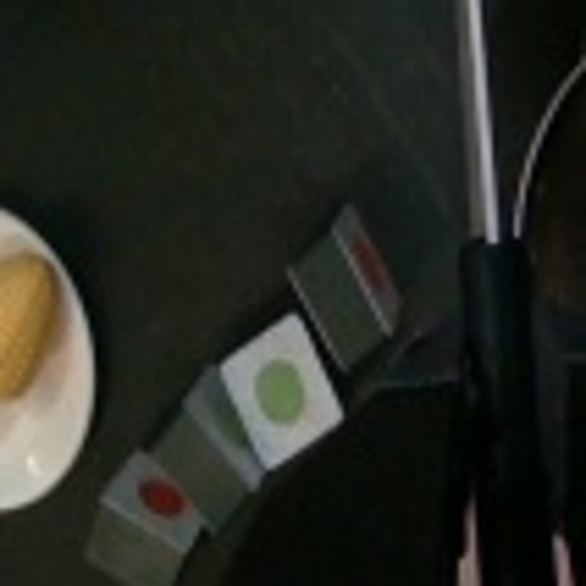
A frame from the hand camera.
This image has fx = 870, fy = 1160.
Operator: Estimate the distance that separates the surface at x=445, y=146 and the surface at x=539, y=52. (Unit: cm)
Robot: 4.6 cm
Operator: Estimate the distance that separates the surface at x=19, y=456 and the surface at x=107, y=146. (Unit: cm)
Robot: 10.8 cm
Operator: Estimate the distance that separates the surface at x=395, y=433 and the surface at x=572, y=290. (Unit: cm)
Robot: 18.9 cm
